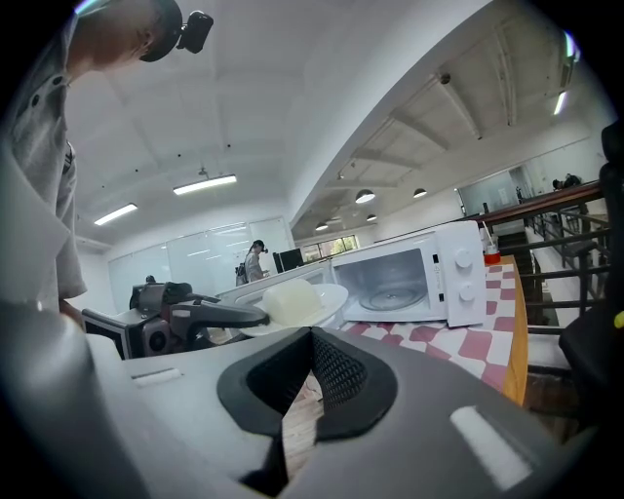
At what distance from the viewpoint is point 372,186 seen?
4.523m

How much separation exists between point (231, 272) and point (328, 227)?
370.3 cm

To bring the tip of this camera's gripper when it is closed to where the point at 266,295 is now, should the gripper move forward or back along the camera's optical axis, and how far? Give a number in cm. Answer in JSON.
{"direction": "forward", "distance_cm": 7.1}

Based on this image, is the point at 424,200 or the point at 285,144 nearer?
the point at 285,144

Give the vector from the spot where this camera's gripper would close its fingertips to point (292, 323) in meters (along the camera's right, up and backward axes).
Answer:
(-0.015, -0.026, -0.048)

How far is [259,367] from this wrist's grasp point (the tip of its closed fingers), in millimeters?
51

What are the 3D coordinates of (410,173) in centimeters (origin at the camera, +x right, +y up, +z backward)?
(354.3, 280.4, -435.2)

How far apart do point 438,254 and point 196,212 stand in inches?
178.95

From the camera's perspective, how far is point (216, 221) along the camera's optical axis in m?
3.414

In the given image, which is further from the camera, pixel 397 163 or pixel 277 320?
pixel 397 163

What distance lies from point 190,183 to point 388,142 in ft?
15.382

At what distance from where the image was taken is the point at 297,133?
7.545 ft

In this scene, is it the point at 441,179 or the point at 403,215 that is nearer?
the point at 441,179

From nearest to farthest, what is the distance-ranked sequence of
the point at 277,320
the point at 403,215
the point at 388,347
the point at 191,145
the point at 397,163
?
1. the point at 388,347
2. the point at 277,320
3. the point at 191,145
4. the point at 397,163
5. the point at 403,215

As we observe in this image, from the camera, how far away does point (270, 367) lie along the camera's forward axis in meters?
0.065

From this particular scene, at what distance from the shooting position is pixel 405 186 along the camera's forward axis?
467.6 centimetres

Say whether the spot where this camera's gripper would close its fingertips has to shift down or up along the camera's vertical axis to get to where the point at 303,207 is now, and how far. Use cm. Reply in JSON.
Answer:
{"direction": "up", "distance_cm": 107.6}

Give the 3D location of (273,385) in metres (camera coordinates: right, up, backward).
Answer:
(-0.022, -0.075, -0.064)

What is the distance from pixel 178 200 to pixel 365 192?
4.893 m

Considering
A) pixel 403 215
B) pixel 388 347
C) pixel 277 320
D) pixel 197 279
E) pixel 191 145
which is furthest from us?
pixel 403 215

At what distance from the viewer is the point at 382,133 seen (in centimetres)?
273.9

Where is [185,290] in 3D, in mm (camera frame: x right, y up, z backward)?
(-166, -51, -156)

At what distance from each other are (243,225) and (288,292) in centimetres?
398.4

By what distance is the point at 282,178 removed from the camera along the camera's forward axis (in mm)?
3793

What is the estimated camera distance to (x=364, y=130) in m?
1.286

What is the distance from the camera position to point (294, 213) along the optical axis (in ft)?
12.042

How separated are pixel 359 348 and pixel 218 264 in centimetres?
410.4
